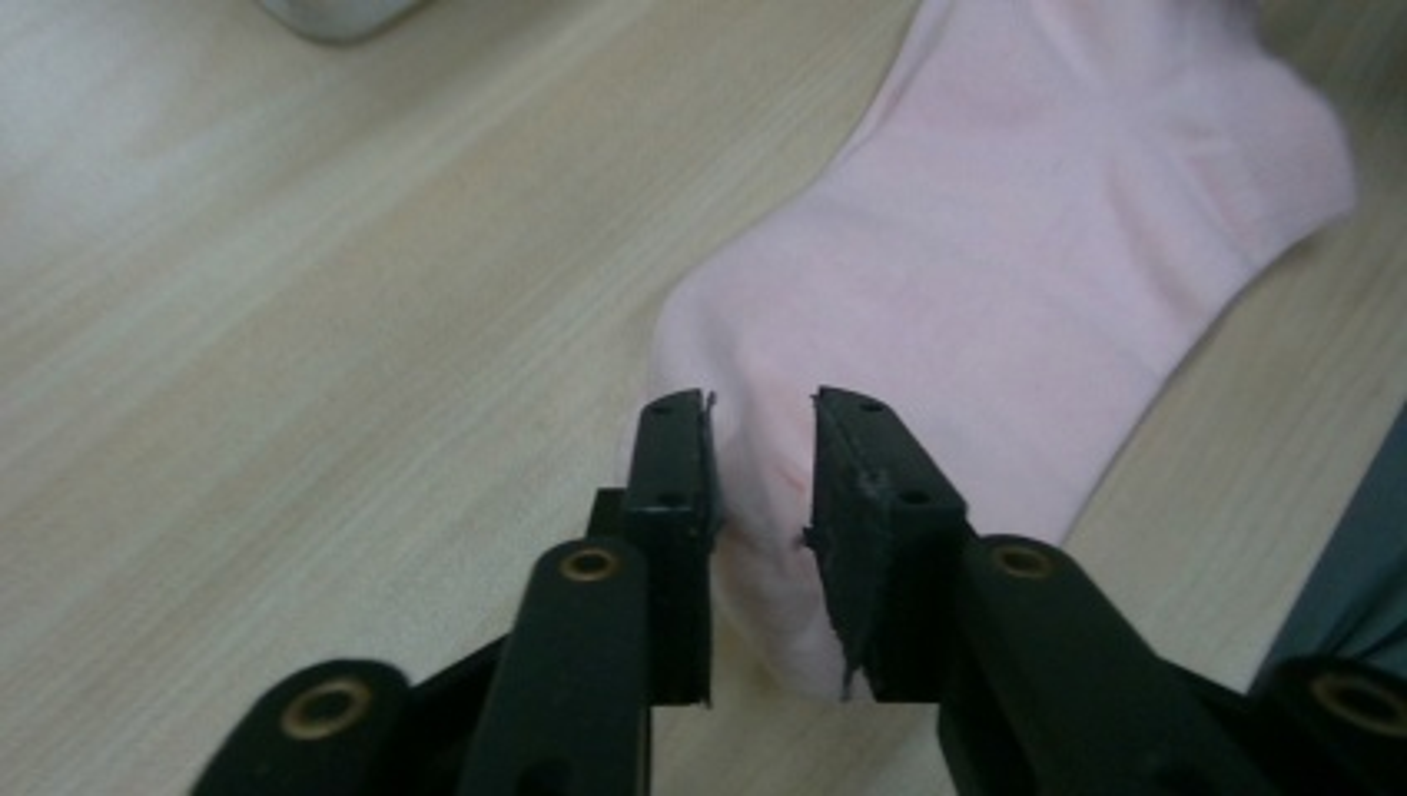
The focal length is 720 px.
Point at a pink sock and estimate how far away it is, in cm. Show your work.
Position in the image: (1093, 160)
Edge pixels: (824, 174), (1127, 437)
Size in the image = √((1127 - 824)² + (437 - 174)²) = 401 px
Real size ≈ 8.5 cm
Distance from the camera = focal length · real size / size in the image = 720 · 8.5 / 401 = 15.3 cm
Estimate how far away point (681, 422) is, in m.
0.093
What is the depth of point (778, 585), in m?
0.105
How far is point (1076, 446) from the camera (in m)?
0.137
